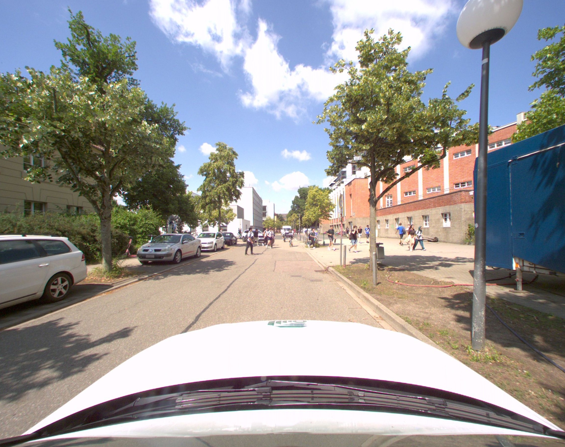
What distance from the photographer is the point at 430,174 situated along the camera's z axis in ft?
97.5

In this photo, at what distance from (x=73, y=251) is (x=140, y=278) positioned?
234 centimetres

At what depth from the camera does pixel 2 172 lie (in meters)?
12.8

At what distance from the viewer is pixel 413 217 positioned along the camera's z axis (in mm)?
26030

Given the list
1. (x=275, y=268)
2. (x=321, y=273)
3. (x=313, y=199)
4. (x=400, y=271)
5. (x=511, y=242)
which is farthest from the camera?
(x=313, y=199)

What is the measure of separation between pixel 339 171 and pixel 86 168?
8520 millimetres

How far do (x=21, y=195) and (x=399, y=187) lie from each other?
121 feet

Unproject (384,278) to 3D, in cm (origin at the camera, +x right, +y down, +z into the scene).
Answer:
(286, 153, 669)

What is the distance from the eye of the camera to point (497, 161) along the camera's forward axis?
17.3 feet

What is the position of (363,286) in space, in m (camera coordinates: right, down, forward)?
(2.02, 1.55, 5.94)

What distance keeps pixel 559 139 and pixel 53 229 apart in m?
15.6

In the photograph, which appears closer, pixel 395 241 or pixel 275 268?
pixel 275 268

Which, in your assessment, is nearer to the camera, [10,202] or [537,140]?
[537,140]

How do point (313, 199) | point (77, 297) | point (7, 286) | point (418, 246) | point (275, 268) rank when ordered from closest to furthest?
point (7, 286) < point (77, 297) < point (275, 268) < point (418, 246) < point (313, 199)

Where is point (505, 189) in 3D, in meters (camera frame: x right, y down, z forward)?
(4.69, -0.69, 5.02)

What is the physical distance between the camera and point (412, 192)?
31979 millimetres

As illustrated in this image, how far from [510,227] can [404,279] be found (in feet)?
8.11

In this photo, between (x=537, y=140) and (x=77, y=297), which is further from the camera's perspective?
(x=77, y=297)

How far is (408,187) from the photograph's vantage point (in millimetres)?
32321

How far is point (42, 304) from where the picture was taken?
5.21 metres

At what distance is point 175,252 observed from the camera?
10870 mm

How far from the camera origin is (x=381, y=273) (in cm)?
749

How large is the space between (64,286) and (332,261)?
32.4 ft
